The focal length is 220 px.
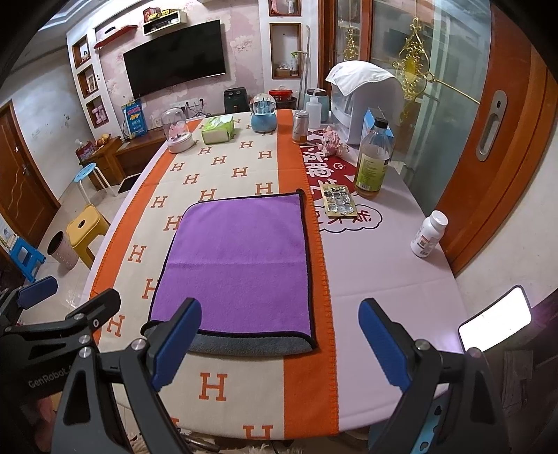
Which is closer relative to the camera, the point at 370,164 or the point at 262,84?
the point at 370,164

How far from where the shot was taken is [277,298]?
0.347 m

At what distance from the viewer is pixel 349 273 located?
0.376 m

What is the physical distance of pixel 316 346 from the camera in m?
0.284

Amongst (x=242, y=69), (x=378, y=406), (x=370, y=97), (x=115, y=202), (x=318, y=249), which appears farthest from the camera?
(x=115, y=202)

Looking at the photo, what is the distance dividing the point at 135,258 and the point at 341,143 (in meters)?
0.634

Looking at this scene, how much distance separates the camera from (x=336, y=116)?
0.674 meters

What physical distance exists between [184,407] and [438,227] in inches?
21.13

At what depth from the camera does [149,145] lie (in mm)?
1768

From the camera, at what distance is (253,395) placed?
252mm

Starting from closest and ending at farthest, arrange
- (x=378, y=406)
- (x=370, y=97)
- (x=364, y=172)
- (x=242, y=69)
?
1. (x=378, y=406)
2. (x=364, y=172)
3. (x=370, y=97)
4. (x=242, y=69)

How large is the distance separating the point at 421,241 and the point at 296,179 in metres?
0.346

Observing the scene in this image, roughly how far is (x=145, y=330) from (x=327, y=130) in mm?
693

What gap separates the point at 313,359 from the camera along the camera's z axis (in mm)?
285

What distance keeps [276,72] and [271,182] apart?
1822 millimetres

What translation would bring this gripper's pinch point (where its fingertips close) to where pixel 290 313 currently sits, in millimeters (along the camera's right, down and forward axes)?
(15, 81, 201)

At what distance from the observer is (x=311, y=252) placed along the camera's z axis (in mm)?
406

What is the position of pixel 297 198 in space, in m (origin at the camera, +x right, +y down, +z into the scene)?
(0.040, -0.094, 0.482)

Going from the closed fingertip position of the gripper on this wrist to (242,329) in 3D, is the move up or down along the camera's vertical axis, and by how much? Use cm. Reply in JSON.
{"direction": "down", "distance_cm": 10.4}

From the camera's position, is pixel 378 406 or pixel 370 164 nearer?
pixel 378 406

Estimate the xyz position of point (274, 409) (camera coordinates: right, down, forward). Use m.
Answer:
(-0.008, 0.245, 0.239)

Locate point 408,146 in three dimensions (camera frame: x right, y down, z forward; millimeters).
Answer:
(498, -364, 661)

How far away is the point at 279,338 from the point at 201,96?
236.9 centimetres

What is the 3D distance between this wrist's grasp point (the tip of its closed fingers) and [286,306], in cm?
22.1

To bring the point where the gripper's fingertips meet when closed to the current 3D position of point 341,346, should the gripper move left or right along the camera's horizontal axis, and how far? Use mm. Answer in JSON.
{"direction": "right", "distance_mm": 96}

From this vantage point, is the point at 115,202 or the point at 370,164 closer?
the point at 370,164

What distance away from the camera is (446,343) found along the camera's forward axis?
270mm
